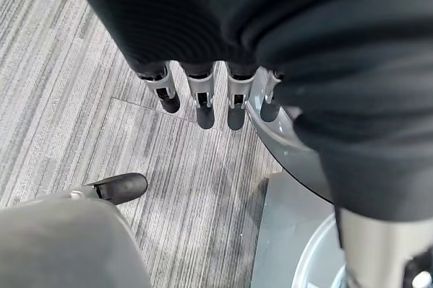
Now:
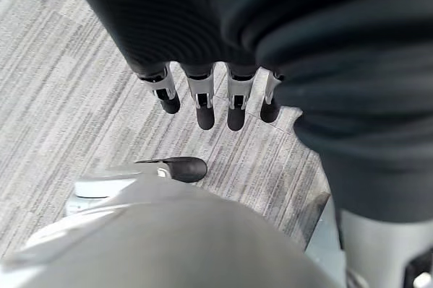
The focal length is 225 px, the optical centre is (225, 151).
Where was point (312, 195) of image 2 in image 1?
[255, 183]
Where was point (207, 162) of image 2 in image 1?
[145, 174]
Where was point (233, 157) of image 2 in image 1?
[172, 164]
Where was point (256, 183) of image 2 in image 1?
[201, 184]
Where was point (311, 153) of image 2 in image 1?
[246, 144]
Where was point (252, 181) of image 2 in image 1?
[196, 183]
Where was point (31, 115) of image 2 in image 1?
out of view
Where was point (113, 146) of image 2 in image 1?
[34, 181]
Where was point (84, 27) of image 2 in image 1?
out of view
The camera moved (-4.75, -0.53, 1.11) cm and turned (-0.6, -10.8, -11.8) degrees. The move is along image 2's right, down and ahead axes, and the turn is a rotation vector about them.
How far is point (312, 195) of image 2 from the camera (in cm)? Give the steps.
Match in image 1: (255, 183)
Lens distortion: small
With the camera's turn undone = (255, 183) rotated by (0.6, 10.8, 11.8) degrees = (292, 192)
Parallax in x = 292 - 312 = -20 px
Pixels from centre = 292 - 225 = 67 px
Depth = (focal length · move right - pixels from centre · move ahead) / parallax = (225 · (-4.75) - 67 · 1.11) / (-20) = (-1068.75 - 74.37) / (-20) = -1143.12 / (-20) = 57.2 cm
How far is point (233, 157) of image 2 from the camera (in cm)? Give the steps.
Match in image 1: (172, 164)
Lens distortion: small
With the camera's turn undone = (172, 164) rotated by (0.6, 10.8, 11.8) degrees = (214, 155)
Parallax in x = 214 - 233 = -19 px
Pixels from centre = 214 - 225 = -11 px
Depth = (focal length · move right - pixels from centre · move ahead) / parallax = (225 · (-4.75) - (-11) · 1.11) / (-19) = (-1068.75 - (-12.21)) / (-19) = -1056.54 / (-19) = 55.6 cm
